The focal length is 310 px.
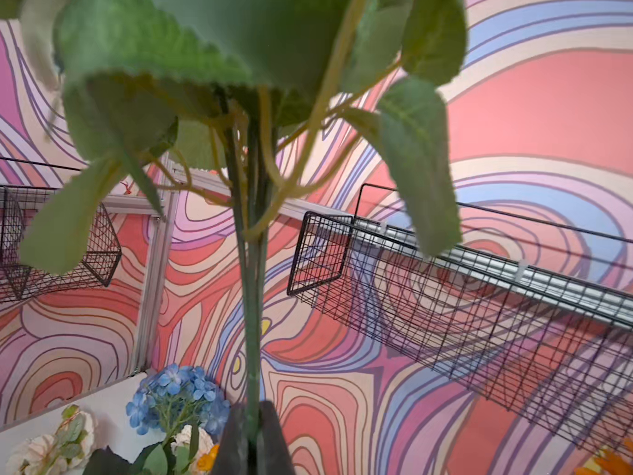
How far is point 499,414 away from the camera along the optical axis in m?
0.43

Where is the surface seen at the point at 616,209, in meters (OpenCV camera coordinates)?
(0.303, -0.027, 0.397)

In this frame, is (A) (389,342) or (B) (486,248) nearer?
(B) (486,248)

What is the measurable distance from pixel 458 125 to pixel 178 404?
0.60 m

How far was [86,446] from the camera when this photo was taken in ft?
1.39

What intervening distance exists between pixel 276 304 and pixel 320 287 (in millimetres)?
96

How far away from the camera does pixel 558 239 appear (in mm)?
415

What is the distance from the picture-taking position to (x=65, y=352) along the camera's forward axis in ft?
1.79

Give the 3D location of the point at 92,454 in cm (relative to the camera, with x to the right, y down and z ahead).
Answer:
(-35.9, 32.9, 43.1)

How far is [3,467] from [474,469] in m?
0.67

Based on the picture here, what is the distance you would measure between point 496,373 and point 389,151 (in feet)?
1.48

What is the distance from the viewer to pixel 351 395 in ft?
1.68

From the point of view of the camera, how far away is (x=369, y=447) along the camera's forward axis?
49.6cm

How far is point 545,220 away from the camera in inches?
16.50

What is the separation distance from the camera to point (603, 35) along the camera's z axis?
40.4 cm

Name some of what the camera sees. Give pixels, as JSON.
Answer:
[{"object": "stem", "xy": [253, 301]}]

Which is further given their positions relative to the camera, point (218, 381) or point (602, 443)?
point (218, 381)
